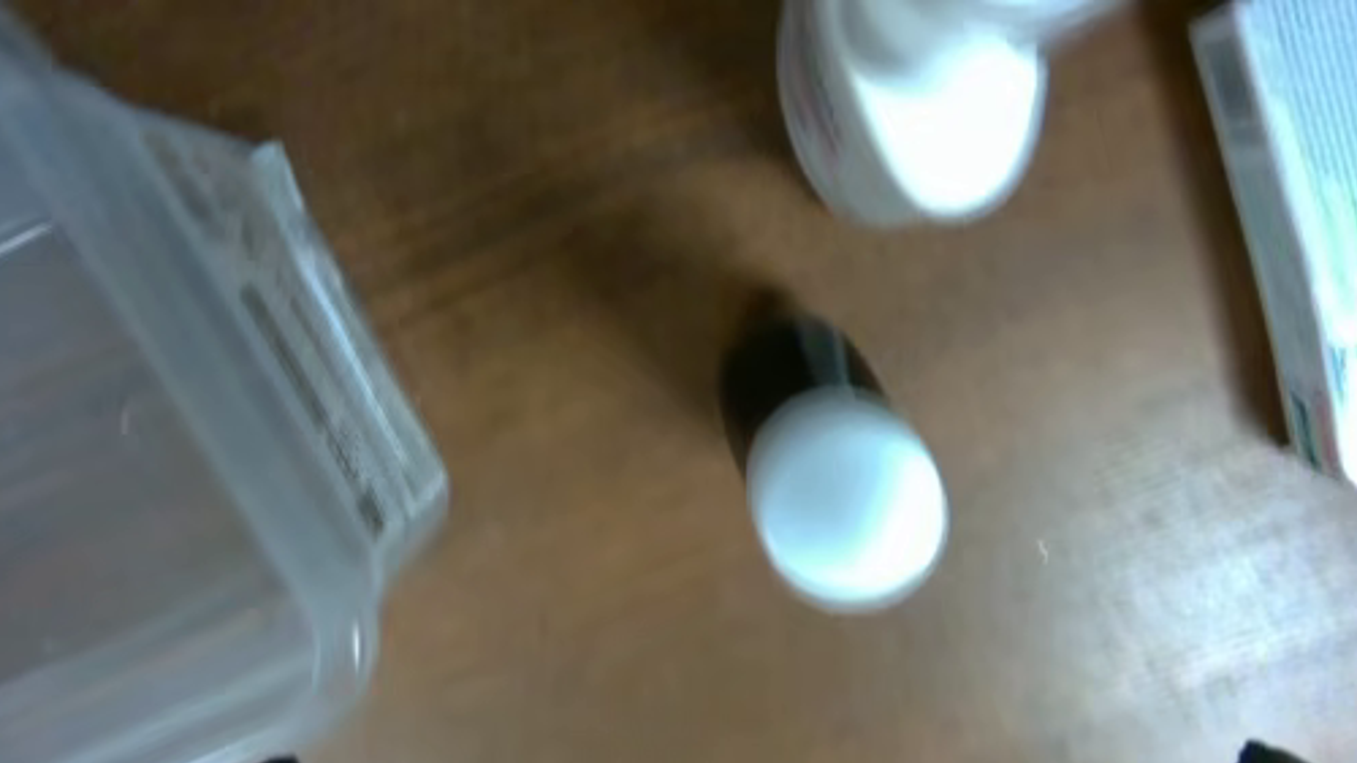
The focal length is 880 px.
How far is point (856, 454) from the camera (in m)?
0.133
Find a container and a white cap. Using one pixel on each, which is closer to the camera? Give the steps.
Container: pixel (164, 476), depth ≈ 24.4 cm
White cap: pixel (845, 487), depth ≈ 13.3 cm
Depths: 13.3 < 24.4
Closer to the camera: white cap
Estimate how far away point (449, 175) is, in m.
0.225
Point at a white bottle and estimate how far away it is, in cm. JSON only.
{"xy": [913, 77], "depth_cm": 12.3}
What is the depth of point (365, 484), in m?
0.188
